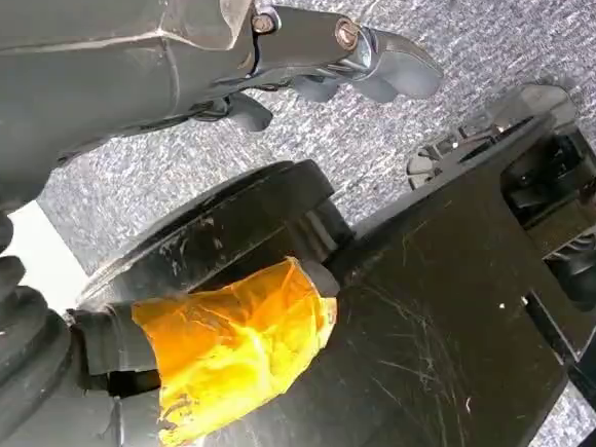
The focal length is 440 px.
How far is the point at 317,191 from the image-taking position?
0.157m

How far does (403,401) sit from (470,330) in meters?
0.035

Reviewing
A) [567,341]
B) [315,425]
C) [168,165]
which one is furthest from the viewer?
[168,165]

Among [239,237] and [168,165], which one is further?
[168,165]

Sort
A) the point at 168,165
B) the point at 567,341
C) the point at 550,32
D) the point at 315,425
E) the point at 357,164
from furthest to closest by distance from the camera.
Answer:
1. the point at 168,165
2. the point at 357,164
3. the point at 550,32
4. the point at 567,341
5. the point at 315,425

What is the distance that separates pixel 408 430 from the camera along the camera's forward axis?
0.134m

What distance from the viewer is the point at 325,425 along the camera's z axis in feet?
0.415

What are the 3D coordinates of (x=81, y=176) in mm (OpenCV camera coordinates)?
(-455, -100, 967)

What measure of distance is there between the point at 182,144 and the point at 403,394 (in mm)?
729

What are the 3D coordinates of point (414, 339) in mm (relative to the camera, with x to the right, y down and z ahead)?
(38, 38, 140)

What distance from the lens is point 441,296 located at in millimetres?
148

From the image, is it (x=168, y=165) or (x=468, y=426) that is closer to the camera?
(x=468, y=426)

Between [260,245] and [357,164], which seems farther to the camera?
[357,164]

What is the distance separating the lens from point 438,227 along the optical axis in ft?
0.508

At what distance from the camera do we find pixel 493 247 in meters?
0.162

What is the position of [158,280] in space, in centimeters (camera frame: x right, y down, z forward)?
(-3.9, 1.6, 12.9)

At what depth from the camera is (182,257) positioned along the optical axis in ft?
0.422

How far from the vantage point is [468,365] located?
0.477ft

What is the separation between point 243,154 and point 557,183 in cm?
59.7

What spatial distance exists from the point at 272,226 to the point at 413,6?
0.494 m

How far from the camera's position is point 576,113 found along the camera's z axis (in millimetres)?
482

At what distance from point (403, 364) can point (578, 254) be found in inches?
4.48

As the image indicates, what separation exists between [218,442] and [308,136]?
0.585 m
